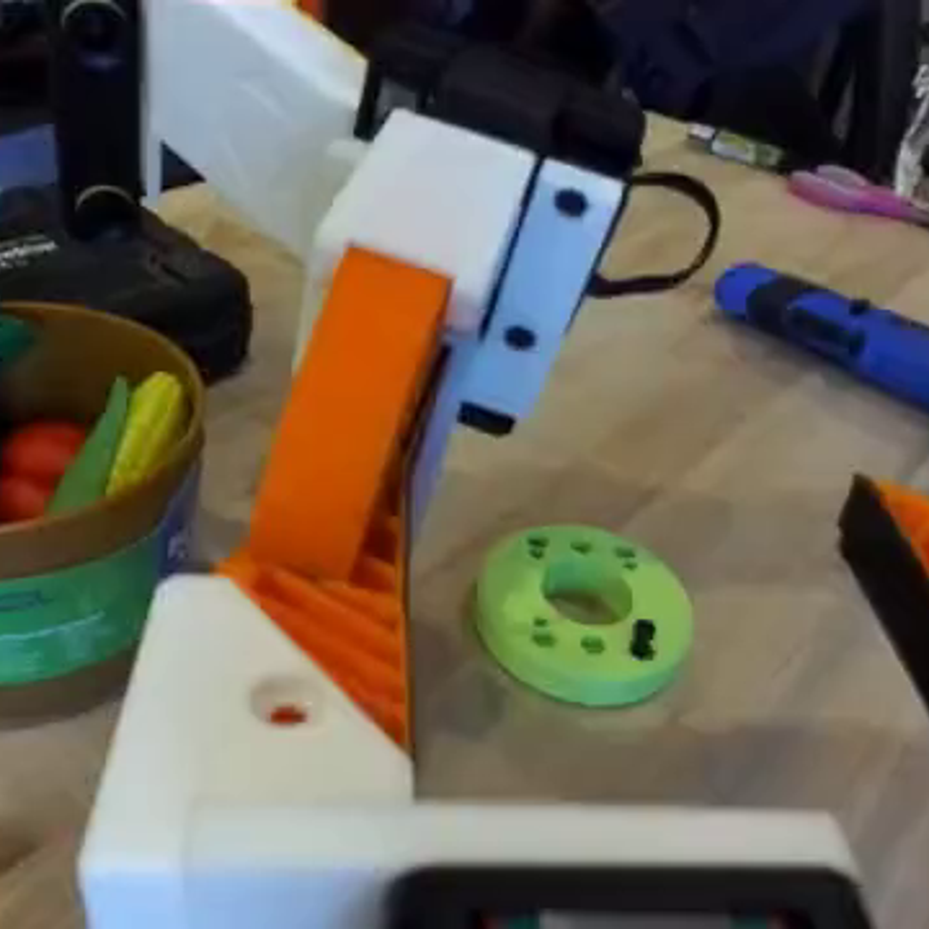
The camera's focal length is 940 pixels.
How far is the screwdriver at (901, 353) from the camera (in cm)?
57.2
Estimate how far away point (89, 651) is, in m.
0.314
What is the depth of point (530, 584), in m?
0.385
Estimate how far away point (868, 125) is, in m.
1.298
